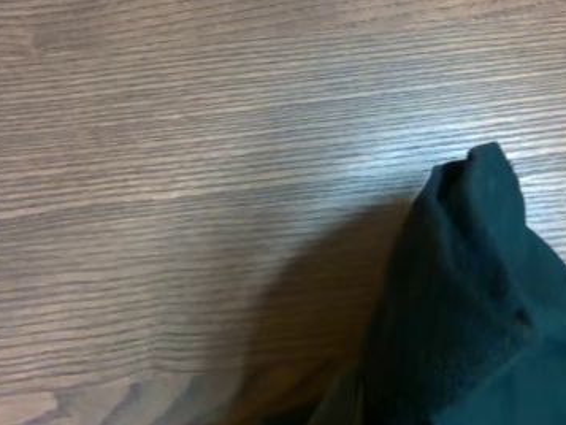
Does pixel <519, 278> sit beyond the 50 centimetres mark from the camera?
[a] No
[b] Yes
[a]
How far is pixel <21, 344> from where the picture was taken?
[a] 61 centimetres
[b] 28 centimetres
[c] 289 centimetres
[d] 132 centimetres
[b]
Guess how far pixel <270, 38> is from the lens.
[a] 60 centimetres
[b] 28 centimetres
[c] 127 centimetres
[b]
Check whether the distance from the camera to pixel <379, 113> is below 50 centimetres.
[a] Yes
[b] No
[a]
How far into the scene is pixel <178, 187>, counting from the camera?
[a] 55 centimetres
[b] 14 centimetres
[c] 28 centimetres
[c]
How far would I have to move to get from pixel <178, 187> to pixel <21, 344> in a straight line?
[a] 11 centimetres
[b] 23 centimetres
[a]
